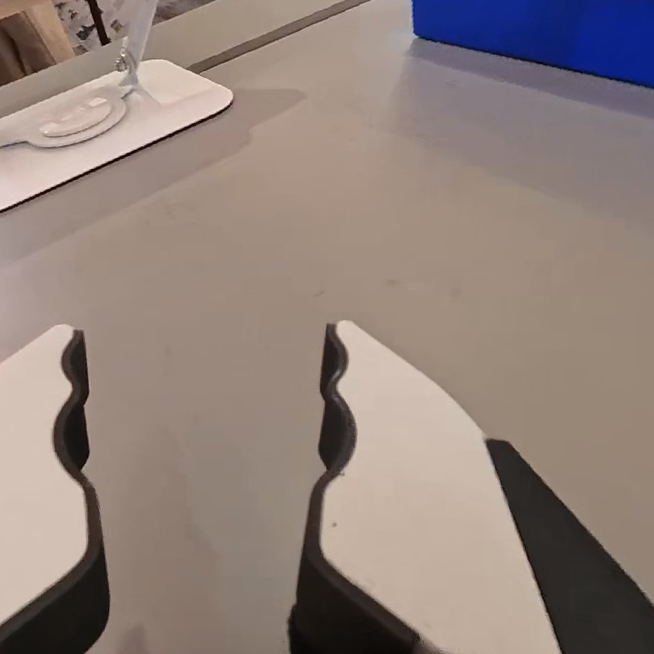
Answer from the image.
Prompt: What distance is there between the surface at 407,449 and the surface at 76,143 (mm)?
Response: 420 millimetres

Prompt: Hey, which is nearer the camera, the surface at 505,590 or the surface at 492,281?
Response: the surface at 505,590

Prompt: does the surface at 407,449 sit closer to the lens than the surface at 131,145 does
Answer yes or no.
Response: yes

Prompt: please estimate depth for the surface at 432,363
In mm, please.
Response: 239 millimetres

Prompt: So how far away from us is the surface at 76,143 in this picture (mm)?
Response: 419 millimetres

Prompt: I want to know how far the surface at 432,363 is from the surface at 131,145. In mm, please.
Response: 289 millimetres

